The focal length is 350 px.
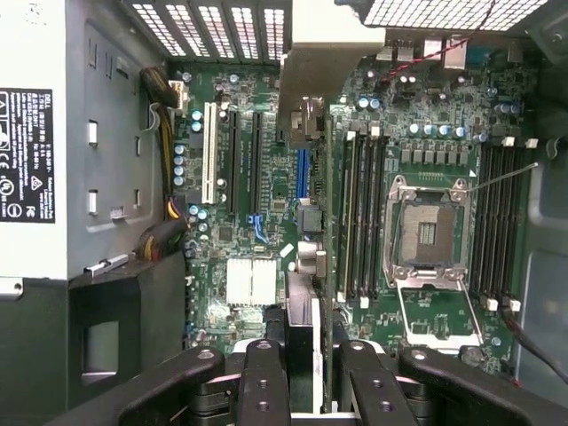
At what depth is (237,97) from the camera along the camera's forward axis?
1.008ft

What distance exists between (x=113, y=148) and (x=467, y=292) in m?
0.316

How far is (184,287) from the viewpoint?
0.962 feet

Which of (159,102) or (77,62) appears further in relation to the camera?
(159,102)

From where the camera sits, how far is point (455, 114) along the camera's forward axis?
0.309 metres

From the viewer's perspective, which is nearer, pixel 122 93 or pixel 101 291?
pixel 101 291

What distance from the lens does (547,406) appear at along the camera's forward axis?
7.7 cm

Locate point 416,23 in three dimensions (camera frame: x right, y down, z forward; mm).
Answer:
(102, -147, 263)

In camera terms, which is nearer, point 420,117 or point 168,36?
point 168,36

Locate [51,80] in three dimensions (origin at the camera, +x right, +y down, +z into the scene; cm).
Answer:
(-11.1, -6.6, 16.5)

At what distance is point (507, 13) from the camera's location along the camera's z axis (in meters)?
0.243

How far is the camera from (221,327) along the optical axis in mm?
322

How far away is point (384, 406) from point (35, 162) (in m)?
0.183

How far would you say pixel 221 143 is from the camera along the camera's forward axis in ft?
1.014

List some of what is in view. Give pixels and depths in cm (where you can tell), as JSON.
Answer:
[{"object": "card", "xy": [321, 266]}, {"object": "empty processor socket", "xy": [428, 232], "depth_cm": 31.6}]

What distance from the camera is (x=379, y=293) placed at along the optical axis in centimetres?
32.1

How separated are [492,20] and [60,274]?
1.072ft

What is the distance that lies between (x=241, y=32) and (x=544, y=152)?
272 mm
